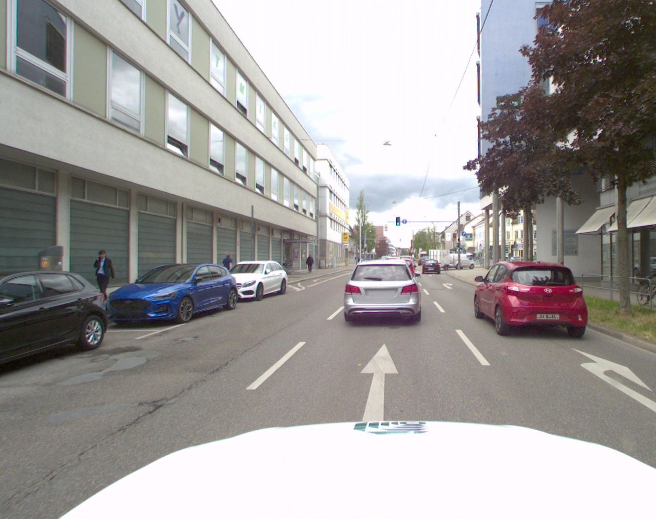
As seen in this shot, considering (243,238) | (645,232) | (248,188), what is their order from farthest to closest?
(243,238)
(248,188)
(645,232)

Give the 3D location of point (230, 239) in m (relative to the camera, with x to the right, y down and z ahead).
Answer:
(-5.47, -1.18, 26.49)

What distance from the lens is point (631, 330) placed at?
25.9 ft

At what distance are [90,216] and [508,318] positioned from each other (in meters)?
13.1

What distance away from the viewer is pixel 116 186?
53.2ft

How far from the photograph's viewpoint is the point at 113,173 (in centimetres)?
1445

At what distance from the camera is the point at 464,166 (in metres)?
21.5

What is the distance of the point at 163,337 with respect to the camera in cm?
942

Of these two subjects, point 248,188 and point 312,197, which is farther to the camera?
point 312,197

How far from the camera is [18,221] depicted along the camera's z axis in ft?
40.9

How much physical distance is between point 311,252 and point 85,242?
116ft

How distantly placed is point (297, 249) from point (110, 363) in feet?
117

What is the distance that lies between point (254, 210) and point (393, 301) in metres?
19.4

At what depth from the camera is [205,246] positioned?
23.2 metres

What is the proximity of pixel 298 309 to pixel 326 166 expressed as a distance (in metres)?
42.9

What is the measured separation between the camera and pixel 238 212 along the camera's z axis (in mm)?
24930

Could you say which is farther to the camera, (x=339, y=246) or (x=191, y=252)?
(x=339, y=246)

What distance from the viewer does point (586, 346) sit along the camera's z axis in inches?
287

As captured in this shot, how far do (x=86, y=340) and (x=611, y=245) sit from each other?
2177cm

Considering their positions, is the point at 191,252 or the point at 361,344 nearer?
the point at 361,344

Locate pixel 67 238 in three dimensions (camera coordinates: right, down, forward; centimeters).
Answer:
(-744, -62, 1397)

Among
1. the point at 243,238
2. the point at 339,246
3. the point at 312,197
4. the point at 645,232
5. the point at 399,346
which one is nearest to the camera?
the point at 399,346

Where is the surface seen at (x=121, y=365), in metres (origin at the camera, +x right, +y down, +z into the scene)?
(-3.00, 1.55, 7.04)
